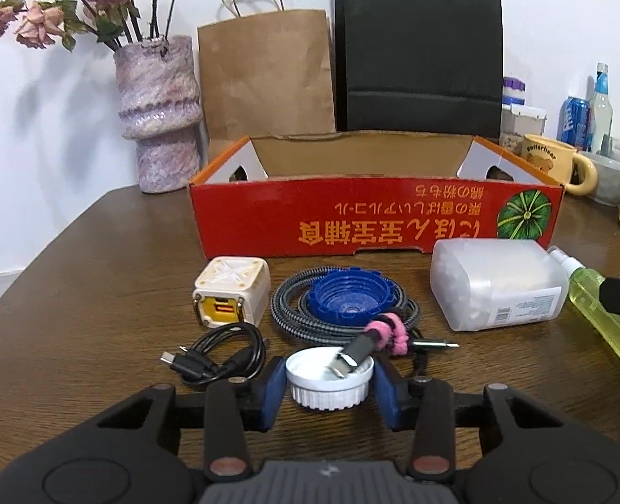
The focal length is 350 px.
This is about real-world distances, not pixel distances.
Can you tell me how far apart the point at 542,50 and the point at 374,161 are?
49.1 cm

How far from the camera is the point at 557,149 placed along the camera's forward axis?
41.8cm

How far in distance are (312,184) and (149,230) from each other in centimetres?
22.6

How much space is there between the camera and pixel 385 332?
160mm

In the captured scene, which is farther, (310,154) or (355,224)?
(310,154)

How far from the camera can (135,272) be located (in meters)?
0.30

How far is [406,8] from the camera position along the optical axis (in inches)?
15.83

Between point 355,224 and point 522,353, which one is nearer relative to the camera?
point 522,353

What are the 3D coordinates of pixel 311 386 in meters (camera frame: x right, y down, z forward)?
(0.000, 0.051, 0.126)

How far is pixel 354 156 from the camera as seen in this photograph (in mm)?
476

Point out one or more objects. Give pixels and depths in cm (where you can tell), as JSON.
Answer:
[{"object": "braided cable", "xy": [295, 322]}, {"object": "blue cap", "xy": [351, 294], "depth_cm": 21.7}, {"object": "black cable", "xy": [221, 352]}, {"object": "black paper bag", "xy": [419, 57], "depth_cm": 43.6}, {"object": "red cardboard box", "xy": [370, 220], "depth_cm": 27.7}, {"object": "green spray bottle", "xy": [609, 329], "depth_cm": 16.1}]

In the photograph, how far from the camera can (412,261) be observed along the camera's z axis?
28.2 centimetres

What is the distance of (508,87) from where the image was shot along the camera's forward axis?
46.5cm

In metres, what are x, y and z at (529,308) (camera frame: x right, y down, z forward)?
(0.138, 0.033, 0.186)

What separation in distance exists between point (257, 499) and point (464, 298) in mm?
173

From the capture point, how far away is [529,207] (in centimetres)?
26.1

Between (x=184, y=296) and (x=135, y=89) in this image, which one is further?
(x=135, y=89)

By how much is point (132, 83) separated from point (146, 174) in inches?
5.83
